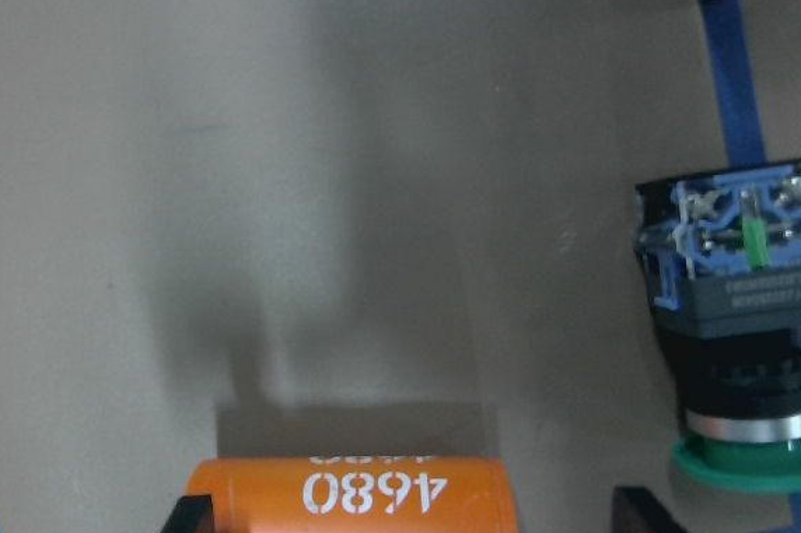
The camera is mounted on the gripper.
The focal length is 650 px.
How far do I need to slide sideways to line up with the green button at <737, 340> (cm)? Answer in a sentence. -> That's 7.9 centimetres right.
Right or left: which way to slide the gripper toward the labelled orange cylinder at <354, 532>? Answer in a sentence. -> Pretty sure it's left.
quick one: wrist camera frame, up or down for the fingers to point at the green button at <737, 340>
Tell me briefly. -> Up, in its own frame.
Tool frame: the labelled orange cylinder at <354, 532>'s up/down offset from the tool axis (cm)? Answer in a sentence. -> Moving 0.1 centimetres down aligns it.
